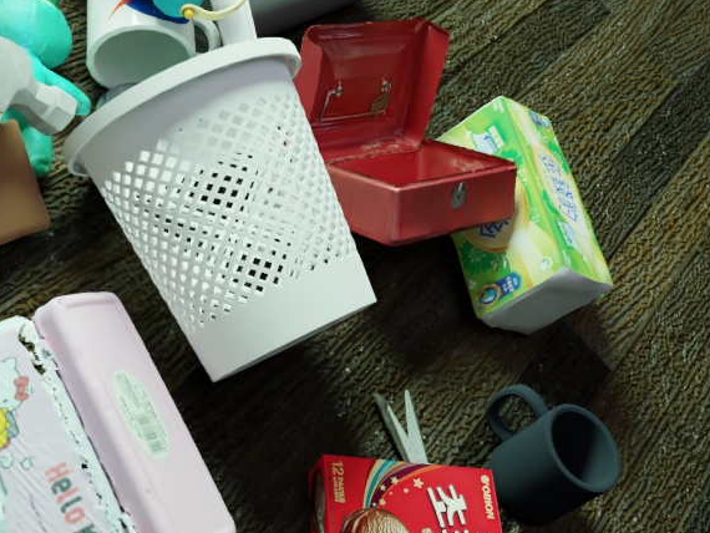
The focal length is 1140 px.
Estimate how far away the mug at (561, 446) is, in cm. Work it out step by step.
Edges: (527, 386), (527, 525)
True size ≈ 11.2 cm
Size in the image = 525 − 386 = 139 px
Distance = focal length × true size ÷ size in the image = 1140 × 11.2 ÷ 139 = 91.9 cm
